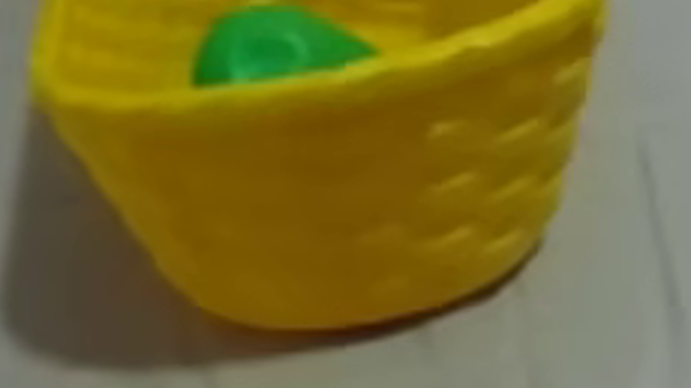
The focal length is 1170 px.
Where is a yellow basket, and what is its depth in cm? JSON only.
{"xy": [347, 181], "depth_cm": 35.3}
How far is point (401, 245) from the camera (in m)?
0.381
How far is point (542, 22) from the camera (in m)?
0.337
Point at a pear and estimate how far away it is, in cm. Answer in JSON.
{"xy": [277, 46], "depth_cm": 45.3}
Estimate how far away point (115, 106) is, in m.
0.332
